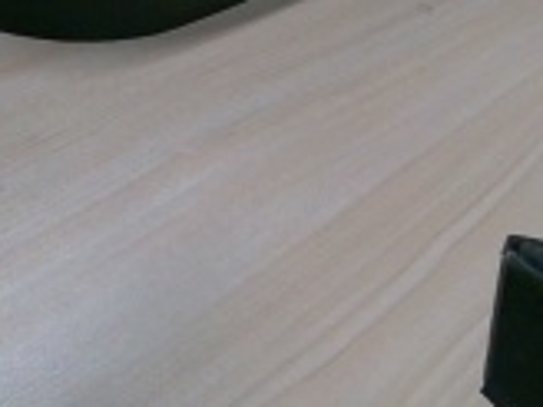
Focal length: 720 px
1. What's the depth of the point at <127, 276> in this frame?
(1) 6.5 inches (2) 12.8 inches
1
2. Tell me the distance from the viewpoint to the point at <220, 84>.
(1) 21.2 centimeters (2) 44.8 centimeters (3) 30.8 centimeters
1
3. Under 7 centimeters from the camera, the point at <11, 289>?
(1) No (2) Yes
1
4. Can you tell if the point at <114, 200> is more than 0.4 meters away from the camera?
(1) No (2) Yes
1
